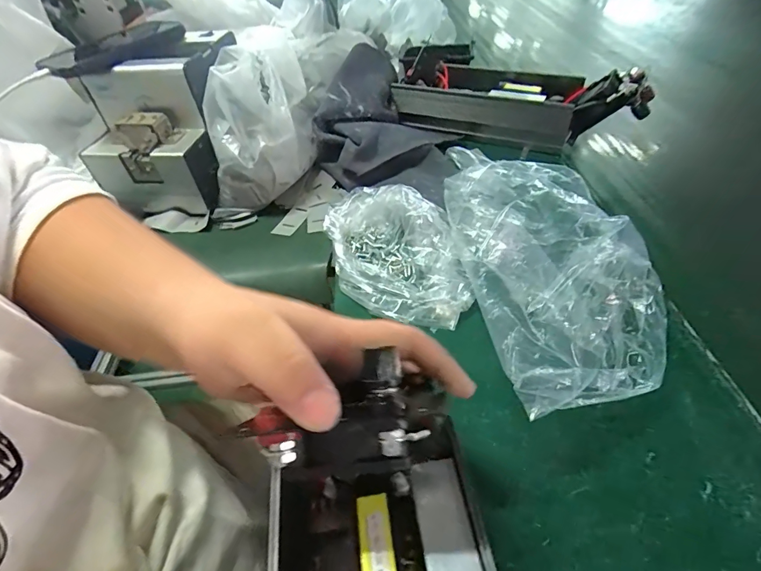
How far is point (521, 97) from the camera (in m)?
0.509
